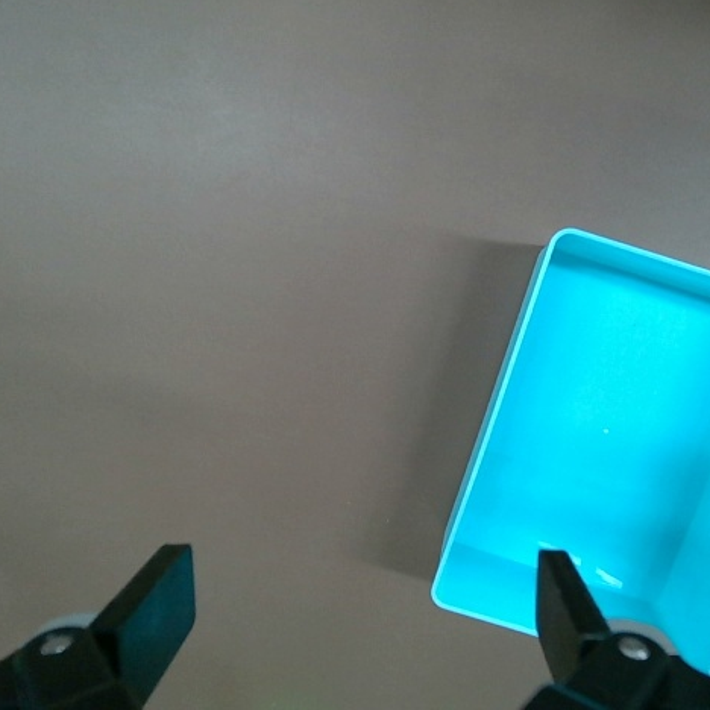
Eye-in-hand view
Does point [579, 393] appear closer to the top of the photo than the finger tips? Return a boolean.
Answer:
True
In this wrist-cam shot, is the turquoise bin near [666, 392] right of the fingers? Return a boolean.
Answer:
True
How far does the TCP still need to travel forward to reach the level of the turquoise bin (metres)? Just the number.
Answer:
0.372
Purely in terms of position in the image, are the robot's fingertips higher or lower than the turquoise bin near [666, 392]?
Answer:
Lower
